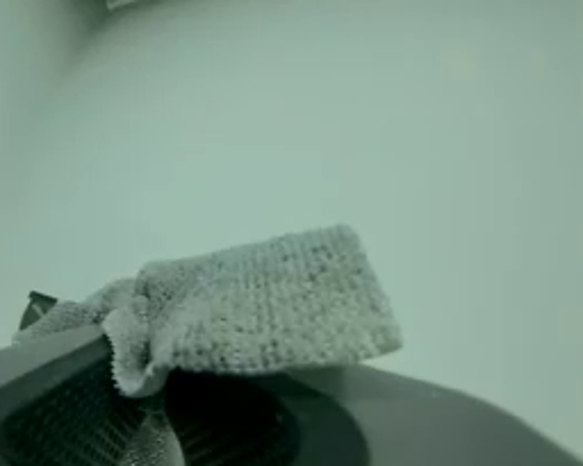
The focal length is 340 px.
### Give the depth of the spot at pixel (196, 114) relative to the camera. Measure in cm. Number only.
96.3

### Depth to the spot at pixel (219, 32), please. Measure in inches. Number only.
42.7

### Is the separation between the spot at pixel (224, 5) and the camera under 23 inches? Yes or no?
no

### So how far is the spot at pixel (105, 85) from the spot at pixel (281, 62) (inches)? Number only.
33.9

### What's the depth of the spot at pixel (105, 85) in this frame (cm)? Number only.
124.4

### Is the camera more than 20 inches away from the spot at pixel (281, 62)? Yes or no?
yes

